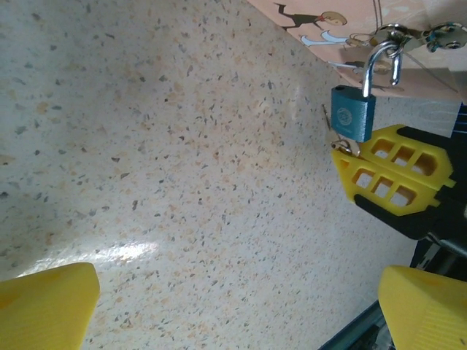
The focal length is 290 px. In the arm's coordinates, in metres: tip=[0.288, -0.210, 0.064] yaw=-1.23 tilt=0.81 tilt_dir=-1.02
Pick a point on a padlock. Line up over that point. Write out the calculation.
Padlock: pixel (352, 103)
Where the gripper would land: (153, 223)
Gap right in the picture: about 0.091 m
Gap up in the picture: about 0.050 m
Picture right, in the arm's axes = (cos(yaw), sin(yaw)) = (cos(-1.23), sin(-1.23)) = (0.334, -0.942)
Picture up, in the arm's axes = (-sin(yaw), cos(yaw)) = (0.942, 0.334)
Move = gap right * picture right + gap up * picture up = 0.091 * (0.334, -0.942) + 0.050 * (0.942, 0.334) = (0.077, -0.069) m
Goal = tip + move = (0.288, -0.210) + (0.077, -0.069) = (0.365, -0.279) m
Distance to move = sqrt(0.077^2 + (-0.069)^2) = 0.103 m
Lined up already (within 0.02 m)? 0.103 >= 0.02, so no
